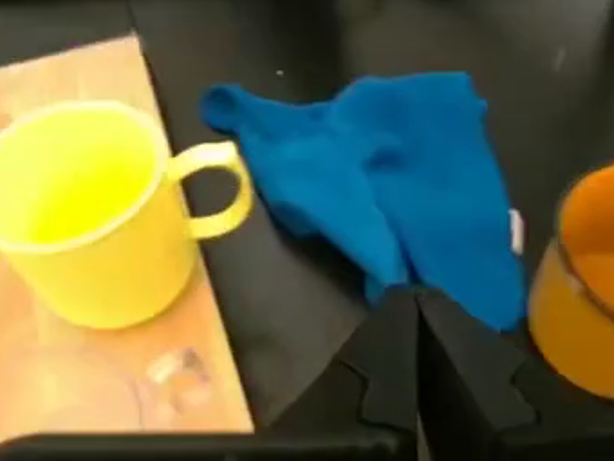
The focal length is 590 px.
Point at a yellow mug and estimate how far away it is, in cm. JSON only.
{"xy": [73, 199], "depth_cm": 29.5}
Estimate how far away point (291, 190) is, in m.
0.388
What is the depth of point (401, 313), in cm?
9.1
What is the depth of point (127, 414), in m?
0.288
